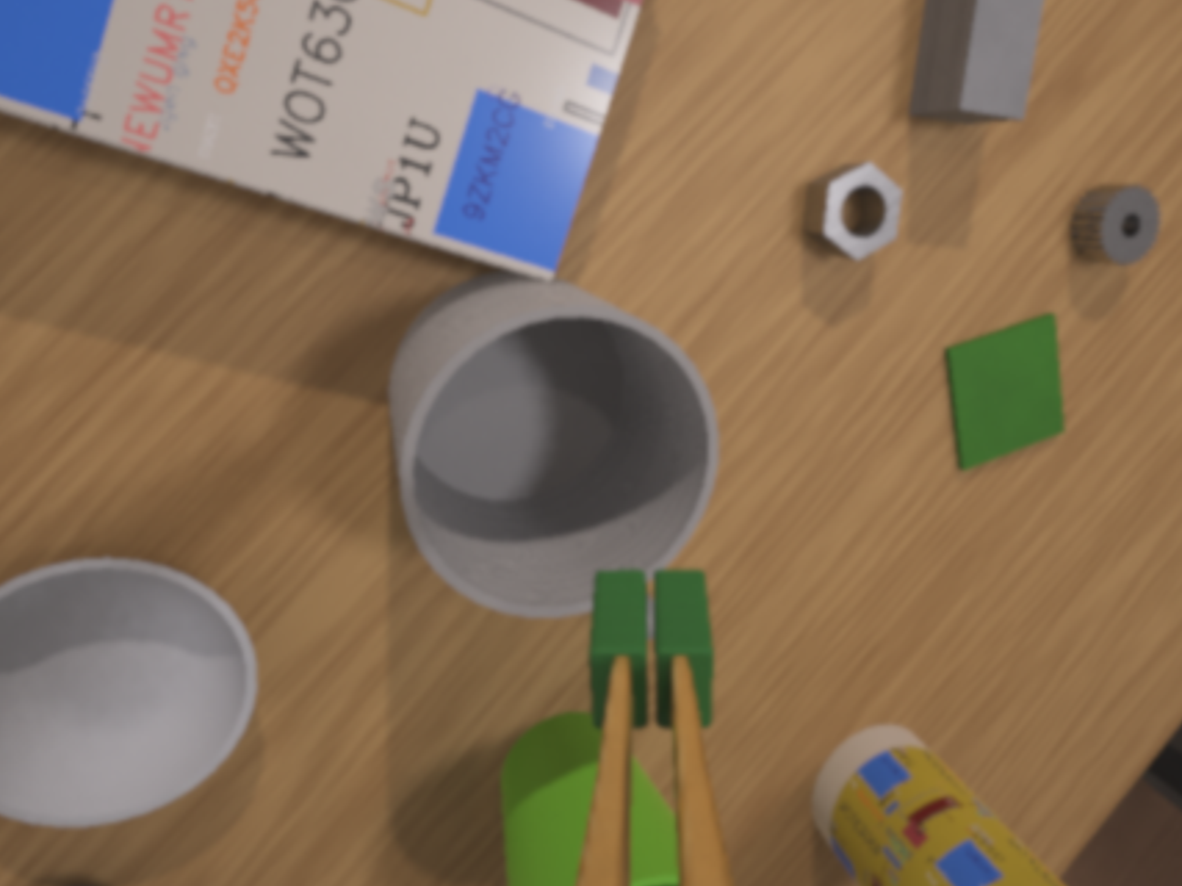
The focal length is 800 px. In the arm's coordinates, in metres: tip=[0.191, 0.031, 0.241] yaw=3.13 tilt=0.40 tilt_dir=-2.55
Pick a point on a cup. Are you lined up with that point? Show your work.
Cup: pixel (546, 870)
Where the gripper would land: (495, 378)
Error right in the image ≈ -0.003 m
Error up in the image ≈ -0.142 m
Image right, in the arm's axes = (cos(yaw), sin(yaw)) = (cos(3.13), sin(3.13)) = (-1.000, 0.012)
Image up, in the arm's axes = (-sin(yaw), cos(yaw)) = (-0.012, -1.000)
Move = error right * image right + error up * image up = -0.003 * (-1.000, 0.012) + (-0.142) * (-0.012, -1.000) = (0.005, 0.142) m
New position = tip + move = (0.191, 0.031) + (0.005, 0.142) = (0.196, 0.173) m
Length of the move = sqrt(0.005^2 + 0.142^2) = 0.142 m
Lined up (within 0.02 m)? 0.142 >= 0.02, so no
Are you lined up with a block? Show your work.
Block: pixel (978, 37)
Where the gripper would land: (495, 378)
Error right in the image ≈ 0.179 m
Error up in the image ≈ 0.116 m
Image right, in the arm's axes = (cos(yaw), sin(yaw)) = (cos(3.13), sin(3.13)) = (-1.000, 0.012)
Image up, in the arm's axes = (-sin(yaw), cos(yaw)) = (-0.012, -1.000)
Move = error right * image right + error up * image up = 0.179 * (-1.000, 0.012) + 0.116 * (-0.012, -1.000) = (-0.180, -0.114) m
New position = tip + move = (0.191, 0.031) + (-0.180, -0.114) = (0.011, -0.083) m
Length of the move = sqrt((-0.180)^2 + (-0.114)^2) = 0.213 m
Lined up (within 0.02 m)? 0.213 >= 0.02, so no
